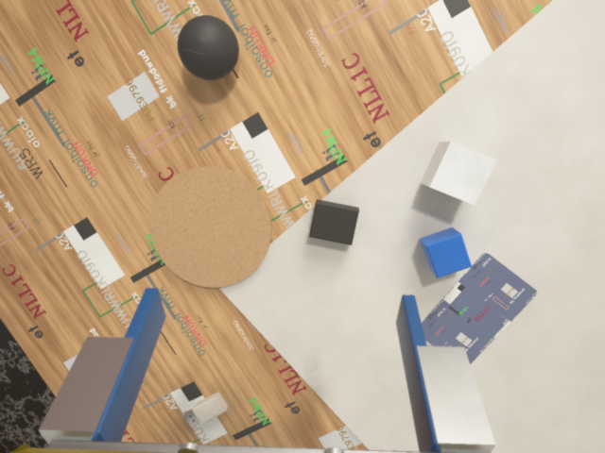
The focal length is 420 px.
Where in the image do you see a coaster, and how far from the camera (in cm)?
(211,226), 33.6 cm

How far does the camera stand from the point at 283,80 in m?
0.32

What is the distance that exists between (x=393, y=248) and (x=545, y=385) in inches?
6.70

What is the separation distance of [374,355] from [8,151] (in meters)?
0.35

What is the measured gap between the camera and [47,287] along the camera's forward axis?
1.200 feet

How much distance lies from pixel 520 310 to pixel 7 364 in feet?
5.41

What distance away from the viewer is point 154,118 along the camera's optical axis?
33.0 centimetres

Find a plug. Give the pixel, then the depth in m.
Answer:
[206, 410], 0.364 m

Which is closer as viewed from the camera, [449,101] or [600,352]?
[449,101]

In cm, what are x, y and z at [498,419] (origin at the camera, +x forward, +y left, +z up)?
(35.1, -16.5, -16.3)

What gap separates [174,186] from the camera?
13.10 inches

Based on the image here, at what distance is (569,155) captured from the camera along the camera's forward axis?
308 millimetres

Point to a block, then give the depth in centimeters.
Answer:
[334,222], 31.5 centimeters

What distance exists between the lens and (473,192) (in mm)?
286

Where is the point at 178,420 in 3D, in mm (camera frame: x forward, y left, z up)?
(380, 113, -177)

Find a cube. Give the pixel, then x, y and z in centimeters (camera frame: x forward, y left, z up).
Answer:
[445, 252], at (30.2, -10.4, -1.9)

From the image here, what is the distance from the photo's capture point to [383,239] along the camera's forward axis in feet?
1.08

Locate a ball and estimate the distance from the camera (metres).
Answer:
(208, 47), 0.277 metres

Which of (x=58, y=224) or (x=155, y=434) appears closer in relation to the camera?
(x=58, y=224)

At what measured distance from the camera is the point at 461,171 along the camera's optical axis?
0.931 ft

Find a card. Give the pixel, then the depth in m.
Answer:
(477, 308), 0.334 m

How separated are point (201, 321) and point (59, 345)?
0.445ft

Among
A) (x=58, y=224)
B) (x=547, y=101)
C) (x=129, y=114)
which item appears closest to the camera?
(x=547, y=101)
